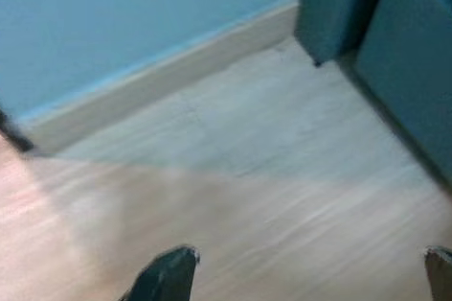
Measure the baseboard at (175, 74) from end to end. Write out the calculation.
Physical size ≈ 42.4 cm
Edge pixels: (32, 141), (294, 20)
Apparent size = √((294 - 32)² + (141 - 20)²) = 289 px
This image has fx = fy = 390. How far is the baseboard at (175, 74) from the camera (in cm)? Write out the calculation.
Depth = focal length × physical size / apparent size = 390 × 42.4 / 289 = 57.2 cm
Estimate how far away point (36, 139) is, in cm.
50.9
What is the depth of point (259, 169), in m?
0.57
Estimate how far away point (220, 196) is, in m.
0.55
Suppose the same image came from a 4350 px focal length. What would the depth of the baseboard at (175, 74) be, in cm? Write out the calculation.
Depth = focal length × physical size / apparent size = 4350 × 42.4 / 289 = 638.2 cm
